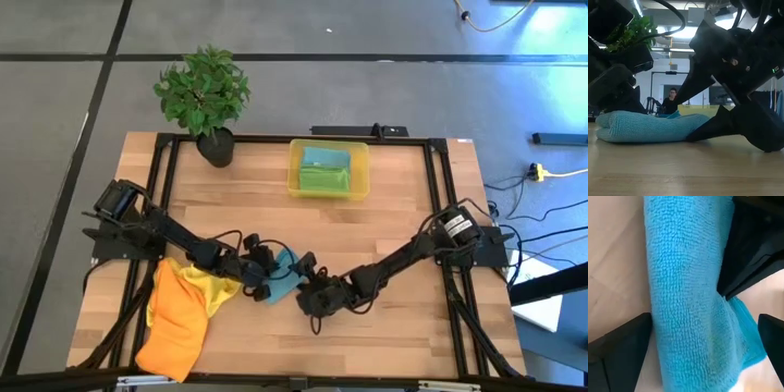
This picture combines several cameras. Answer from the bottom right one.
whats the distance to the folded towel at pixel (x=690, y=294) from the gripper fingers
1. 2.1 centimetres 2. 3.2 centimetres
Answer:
1
